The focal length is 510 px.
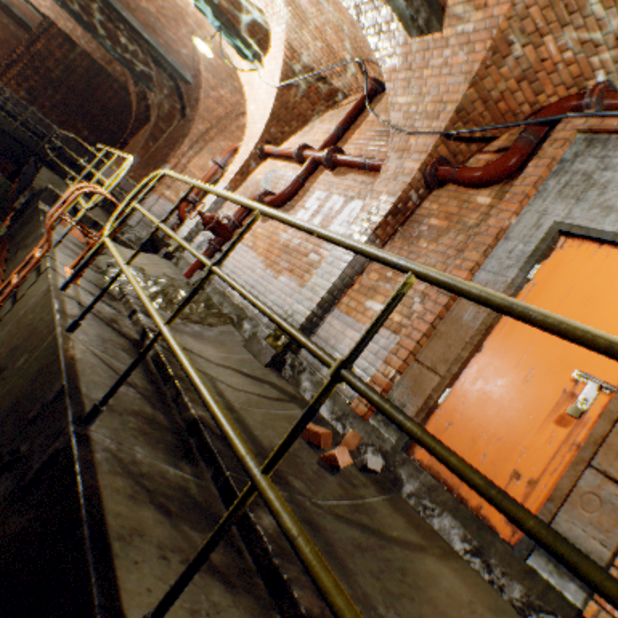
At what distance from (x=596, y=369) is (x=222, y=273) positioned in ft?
8.02

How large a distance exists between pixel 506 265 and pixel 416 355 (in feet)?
3.48

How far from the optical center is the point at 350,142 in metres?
7.70

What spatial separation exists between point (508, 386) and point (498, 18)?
3361mm

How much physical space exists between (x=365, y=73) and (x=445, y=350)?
491cm

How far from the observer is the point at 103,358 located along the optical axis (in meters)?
3.56

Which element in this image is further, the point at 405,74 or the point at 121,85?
the point at 121,85

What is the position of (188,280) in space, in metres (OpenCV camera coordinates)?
(-1.94, -0.50, 8.58)

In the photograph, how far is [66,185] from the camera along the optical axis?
12.9m

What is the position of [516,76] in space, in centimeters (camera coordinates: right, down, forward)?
(206, -231, 481)

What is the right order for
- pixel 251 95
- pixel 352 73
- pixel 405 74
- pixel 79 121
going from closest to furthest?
1. pixel 405 74
2. pixel 352 73
3. pixel 251 95
4. pixel 79 121

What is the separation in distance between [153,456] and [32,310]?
224cm

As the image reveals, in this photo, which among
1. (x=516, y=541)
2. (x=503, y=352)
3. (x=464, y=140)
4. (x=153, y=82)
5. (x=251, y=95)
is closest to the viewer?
(x=516, y=541)

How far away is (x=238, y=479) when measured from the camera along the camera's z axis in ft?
9.44

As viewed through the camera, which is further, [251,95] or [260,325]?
[251,95]

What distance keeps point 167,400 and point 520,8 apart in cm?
443

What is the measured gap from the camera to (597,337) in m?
1.00

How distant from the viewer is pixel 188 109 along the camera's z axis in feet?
46.8

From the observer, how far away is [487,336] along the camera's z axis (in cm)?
394

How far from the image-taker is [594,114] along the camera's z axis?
13.7 feet

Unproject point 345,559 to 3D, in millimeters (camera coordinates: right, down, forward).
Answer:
(203, 1284, 2734)

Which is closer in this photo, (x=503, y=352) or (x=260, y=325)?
(x=503, y=352)

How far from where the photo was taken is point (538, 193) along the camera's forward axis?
14.2ft
